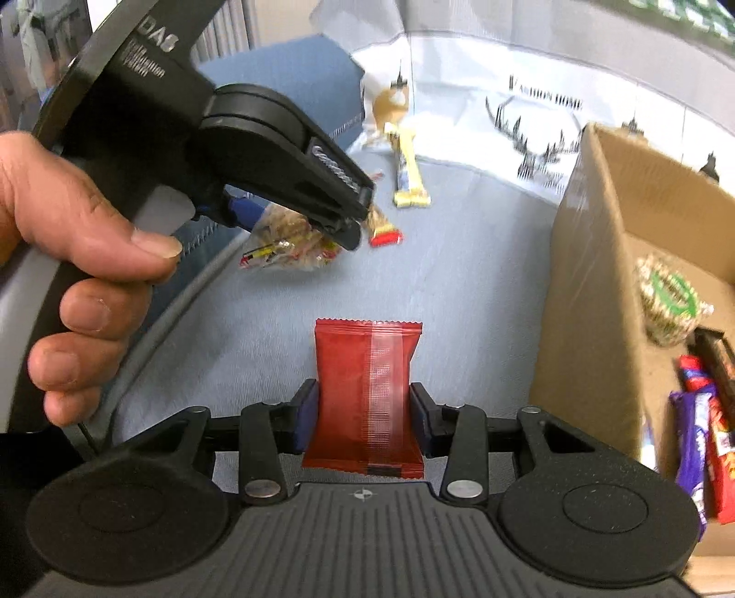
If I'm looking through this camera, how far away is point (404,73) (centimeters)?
43.3

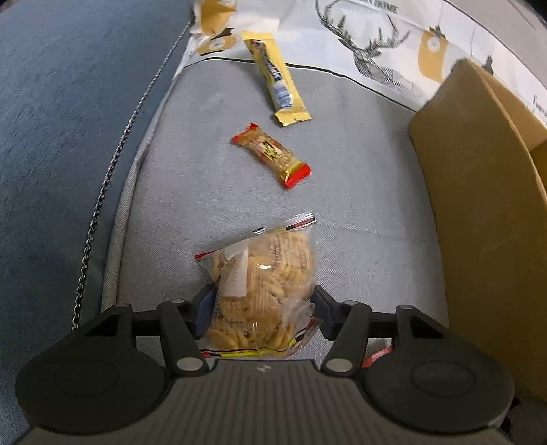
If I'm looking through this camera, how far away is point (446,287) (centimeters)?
19.6

